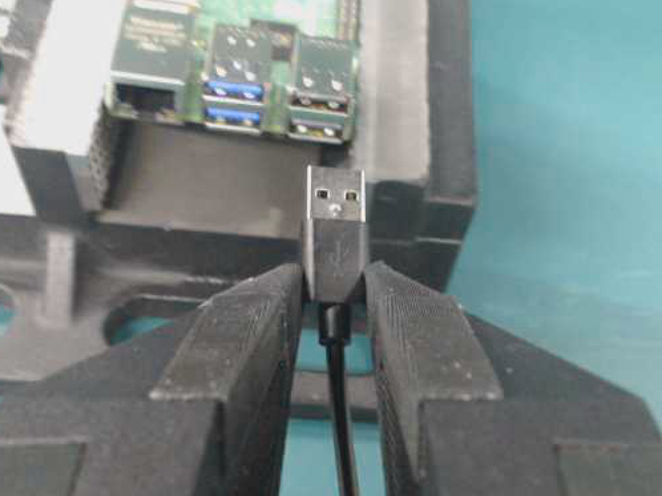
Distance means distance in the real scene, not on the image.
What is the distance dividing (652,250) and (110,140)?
159mm

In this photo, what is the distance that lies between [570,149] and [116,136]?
143 mm

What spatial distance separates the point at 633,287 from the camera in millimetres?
251

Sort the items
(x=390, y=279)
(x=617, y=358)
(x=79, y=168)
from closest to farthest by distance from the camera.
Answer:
(x=390, y=279) < (x=79, y=168) < (x=617, y=358)

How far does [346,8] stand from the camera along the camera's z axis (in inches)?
8.53

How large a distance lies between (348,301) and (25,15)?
0.12 meters

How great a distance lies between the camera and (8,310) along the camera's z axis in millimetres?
224

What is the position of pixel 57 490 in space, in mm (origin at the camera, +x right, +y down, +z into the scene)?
(-23, 20, 72)

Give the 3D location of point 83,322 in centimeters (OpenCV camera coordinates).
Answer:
(-6.1, 1.8, 21.3)

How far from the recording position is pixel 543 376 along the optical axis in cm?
9.6

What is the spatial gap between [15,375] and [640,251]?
0.584 feet

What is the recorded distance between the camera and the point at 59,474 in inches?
2.94

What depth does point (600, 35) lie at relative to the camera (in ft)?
0.99

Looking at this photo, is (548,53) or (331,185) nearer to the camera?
(331,185)

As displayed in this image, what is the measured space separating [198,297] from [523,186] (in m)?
0.11

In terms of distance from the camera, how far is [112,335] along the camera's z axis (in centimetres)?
22.2

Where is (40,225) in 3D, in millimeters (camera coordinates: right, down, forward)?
(-69, -5, 208)

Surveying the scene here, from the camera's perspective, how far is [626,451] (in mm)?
79

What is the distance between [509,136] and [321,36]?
10.1 cm

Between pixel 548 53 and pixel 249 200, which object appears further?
pixel 548 53

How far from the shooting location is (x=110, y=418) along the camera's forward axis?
8.5 cm

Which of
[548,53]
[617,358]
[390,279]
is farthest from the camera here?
[548,53]

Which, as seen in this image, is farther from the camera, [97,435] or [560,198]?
[560,198]
